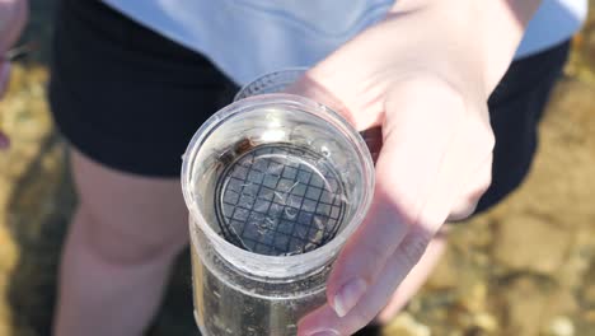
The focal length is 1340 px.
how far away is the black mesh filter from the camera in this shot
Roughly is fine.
Approx. 55 cm
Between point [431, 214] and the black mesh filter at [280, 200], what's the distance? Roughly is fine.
Approx. 6 cm
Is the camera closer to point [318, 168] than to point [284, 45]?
Yes
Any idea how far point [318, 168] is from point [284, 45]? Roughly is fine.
Approx. 11 cm
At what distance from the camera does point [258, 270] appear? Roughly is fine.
Approx. 52 cm
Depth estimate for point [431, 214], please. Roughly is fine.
Approx. 55 cm
